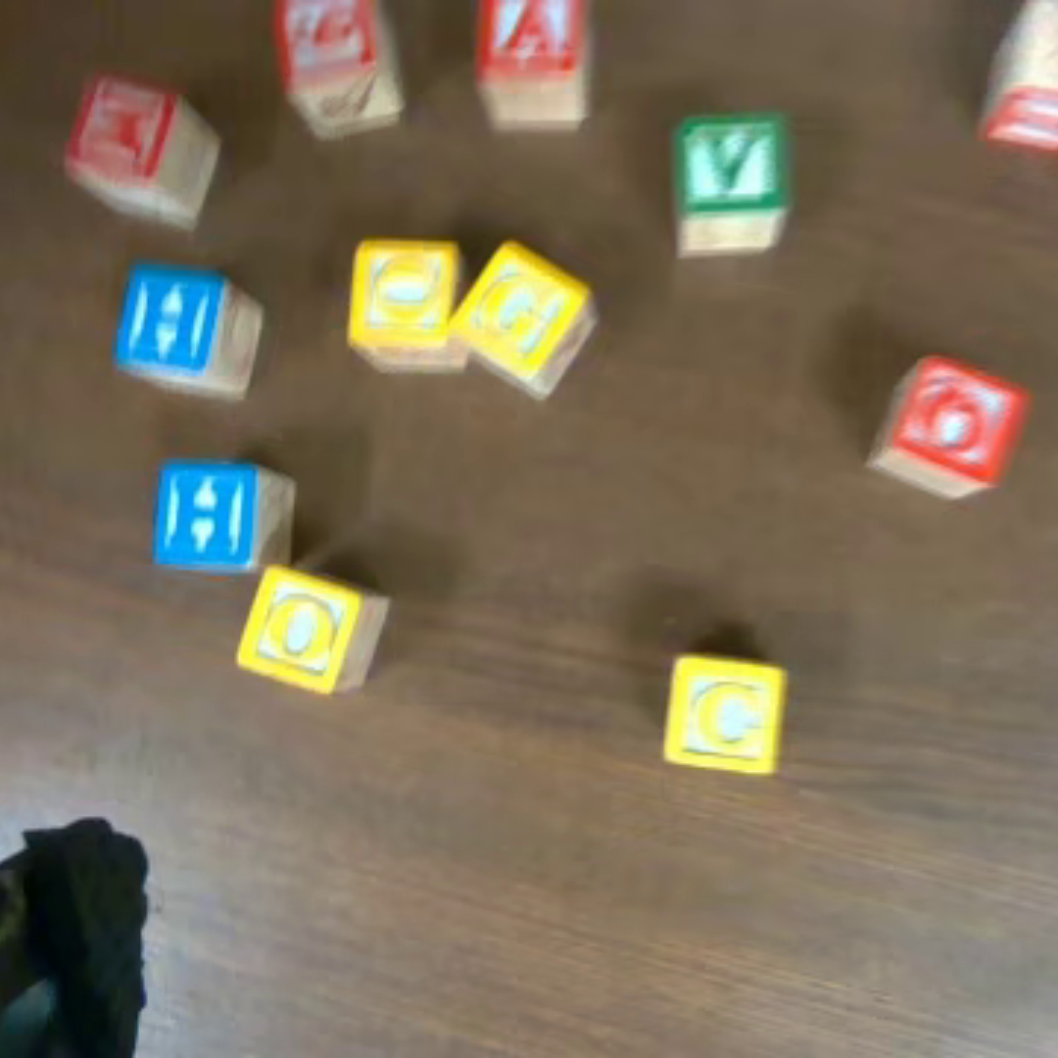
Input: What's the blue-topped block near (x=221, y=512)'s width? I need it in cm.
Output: A gripper closing on the blue-topped block near (x=221, y=512) needs an opening of about 3.6 centimetres.
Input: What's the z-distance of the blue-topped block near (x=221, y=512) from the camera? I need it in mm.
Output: From the lens, the blue-topped block near (x=221, y=512) is about 279 millimetres away.
